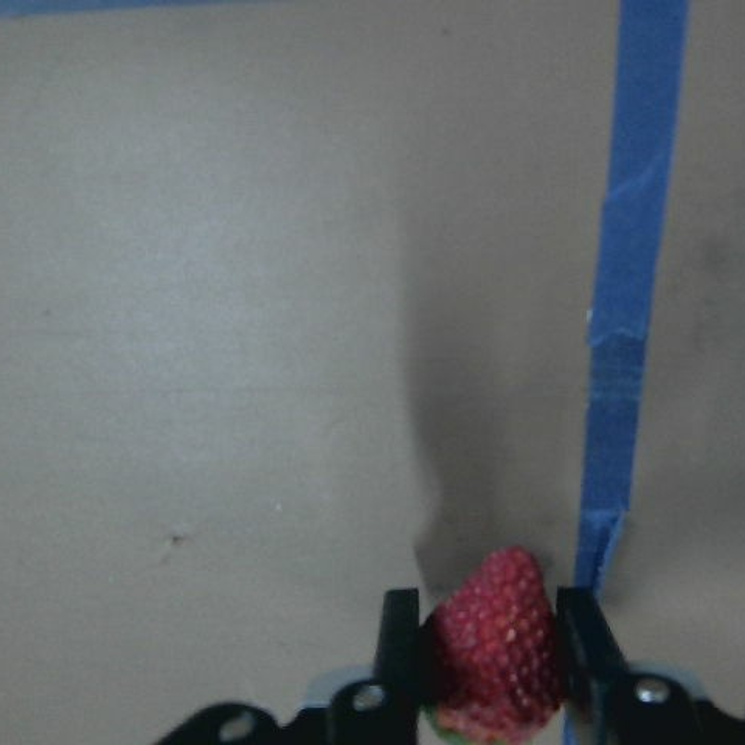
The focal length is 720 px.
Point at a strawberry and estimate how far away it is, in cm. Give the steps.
Location: (498, 686)
Opposite edges: (430, 651), (556, 642)
Size in pixels = √((556 − 430)² + (651 − 642)²) = 126 px
Actual size ≈ 2.5 cm
Depth = focal length × actual size ÷ size in pixels = 720 × 2.5 ÷ 126 = 14.3 cm
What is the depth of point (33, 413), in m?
0.146
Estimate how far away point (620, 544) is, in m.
0.155
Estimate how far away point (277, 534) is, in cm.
15.8
